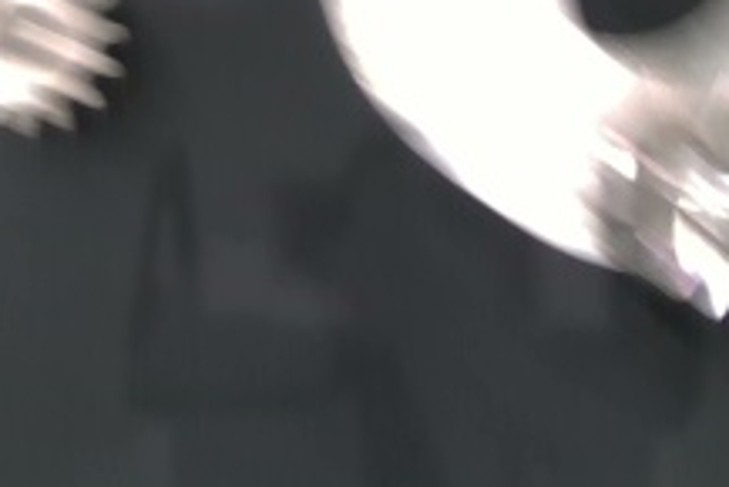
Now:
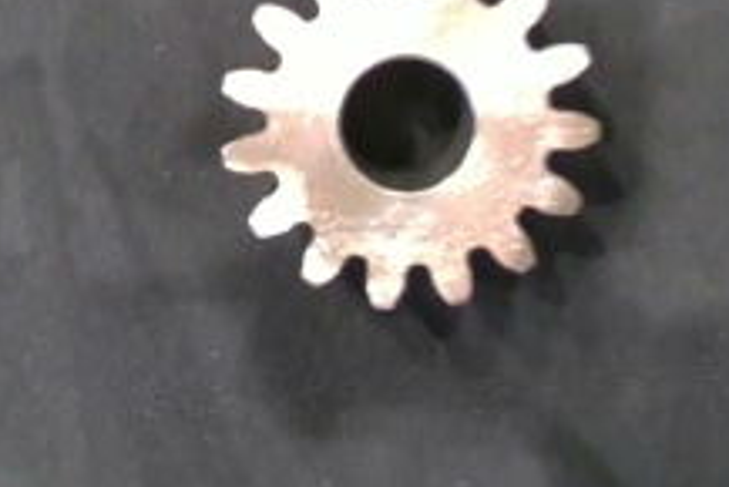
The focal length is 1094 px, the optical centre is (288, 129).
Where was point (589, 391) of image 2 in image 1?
[164, 187]
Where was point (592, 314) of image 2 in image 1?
[159, 140]
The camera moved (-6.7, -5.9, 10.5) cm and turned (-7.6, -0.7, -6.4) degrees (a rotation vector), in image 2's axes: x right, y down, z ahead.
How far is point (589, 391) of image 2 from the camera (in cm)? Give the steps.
Match in image 1: (164, 187)
Lens distortion: small
Corrected for the turn = (164, 187) rotated by (7.6, 0.7, 6.4) degrees = (180, 28)
Disparity in x = 180 - 589 = -409 px
Pixels from centre = 180 - 288 = -108 px
Depth = (focal length · move right - pixels from centre · move ahead) / disparity = (1094 · (-6.7) - (-108) · 10.5) / (-409) = (-7329.8 - (-1134)) / (-409) = -6195.8 / (-409) = 15.1 cm
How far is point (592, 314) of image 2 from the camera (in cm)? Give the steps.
Match in image 1: (159, 140)
Lens distortion: small
Corrected for the turn = (159, 140) rotated by (7.6, 0.7, 6.4) degrees = (179, -19)
Disparity in x = 179 - 592 = -413 px
Pixels from centre = 179 - 288 = -109 px
Depth = (focal length · move right - pixels from centre · move ahead) / disparity = (1094 · (-6.7) - (-109) · 10.5) / (-413) = (-7329.8 - (-1144.5)) / (-413) = -6185.3 / (-413) = 15.0 cm
